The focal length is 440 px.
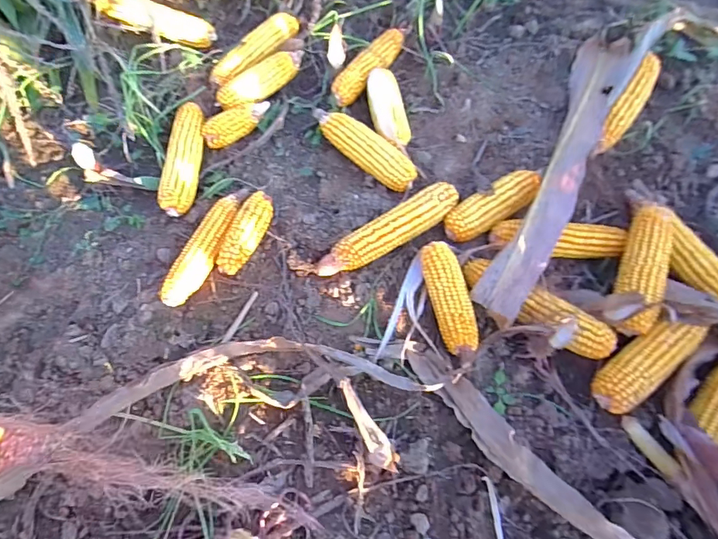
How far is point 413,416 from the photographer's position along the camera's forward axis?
57.5 centimetres

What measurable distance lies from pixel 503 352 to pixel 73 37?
84.9cm

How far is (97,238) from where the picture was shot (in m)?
0.638

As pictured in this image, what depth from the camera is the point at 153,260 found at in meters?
0.616

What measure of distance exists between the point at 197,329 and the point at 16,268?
31.4cm

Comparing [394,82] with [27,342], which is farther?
[394,82]

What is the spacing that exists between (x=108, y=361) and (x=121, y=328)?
0.047 meters

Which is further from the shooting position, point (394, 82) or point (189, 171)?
point (394, 82)

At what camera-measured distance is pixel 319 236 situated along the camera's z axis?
631 mm

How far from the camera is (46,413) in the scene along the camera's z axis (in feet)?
1.777

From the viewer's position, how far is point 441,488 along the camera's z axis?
0.551 meters

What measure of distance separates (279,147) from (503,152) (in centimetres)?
35.8

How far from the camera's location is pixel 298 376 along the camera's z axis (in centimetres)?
57.5

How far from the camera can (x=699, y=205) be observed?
0.711 m

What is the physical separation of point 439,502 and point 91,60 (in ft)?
2.778

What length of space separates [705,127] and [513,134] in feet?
1.011

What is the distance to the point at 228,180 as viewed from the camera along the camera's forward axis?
2.190 ft

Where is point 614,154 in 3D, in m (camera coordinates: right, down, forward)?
(0.406, -0.186, 0.750)

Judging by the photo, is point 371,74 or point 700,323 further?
point 371,74

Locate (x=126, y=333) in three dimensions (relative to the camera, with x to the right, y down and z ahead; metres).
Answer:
(-0.314, 0.086, 0.568)

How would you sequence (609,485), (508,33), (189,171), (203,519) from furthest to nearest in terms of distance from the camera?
(508,33) → (189,171) → (609,485) → (203,519)

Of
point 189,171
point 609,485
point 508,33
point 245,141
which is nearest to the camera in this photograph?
point 609,485

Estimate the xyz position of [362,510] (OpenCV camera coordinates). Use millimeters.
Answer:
(1, 285, 533)
